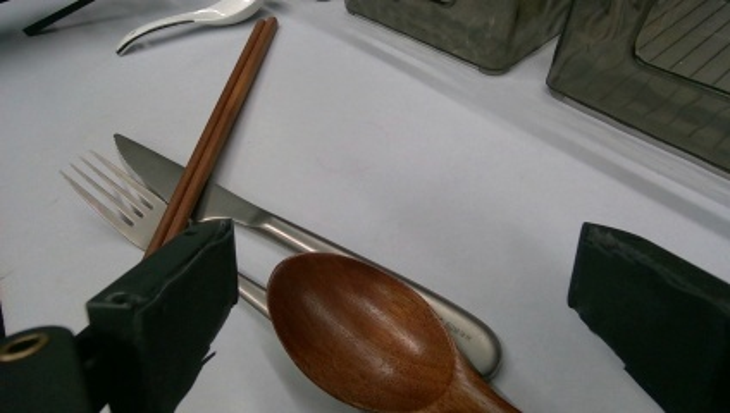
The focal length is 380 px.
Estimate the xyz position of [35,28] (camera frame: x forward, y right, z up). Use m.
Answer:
(0.357, -0.315, 0.171)

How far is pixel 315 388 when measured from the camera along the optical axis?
124 millimetres

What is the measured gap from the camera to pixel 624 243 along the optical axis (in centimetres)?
7.5

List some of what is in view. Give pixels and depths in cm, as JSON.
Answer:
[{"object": "steel knife", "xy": [224, 202], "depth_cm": 17.7}, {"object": "wooden spoon", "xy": [362, 331], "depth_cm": 11.6}, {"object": "fork", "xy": [112, 190], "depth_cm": 20.0}]

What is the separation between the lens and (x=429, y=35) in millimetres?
237

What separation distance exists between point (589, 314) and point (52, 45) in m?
0.44

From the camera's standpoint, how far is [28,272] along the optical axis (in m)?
0.17

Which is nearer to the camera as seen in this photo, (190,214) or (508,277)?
(508,277)

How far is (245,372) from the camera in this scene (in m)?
0.13

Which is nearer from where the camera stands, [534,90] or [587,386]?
[587,386]

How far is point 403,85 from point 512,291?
139 millimetres

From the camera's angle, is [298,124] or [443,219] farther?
[298,124]

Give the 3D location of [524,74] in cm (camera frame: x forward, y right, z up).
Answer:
(21.4, 9.1, 7.5)

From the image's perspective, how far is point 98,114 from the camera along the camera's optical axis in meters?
0.25

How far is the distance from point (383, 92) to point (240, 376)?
16.6 centimetres

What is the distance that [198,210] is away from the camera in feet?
0.57

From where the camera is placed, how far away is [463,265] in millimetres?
145

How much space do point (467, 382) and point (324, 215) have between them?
92mm
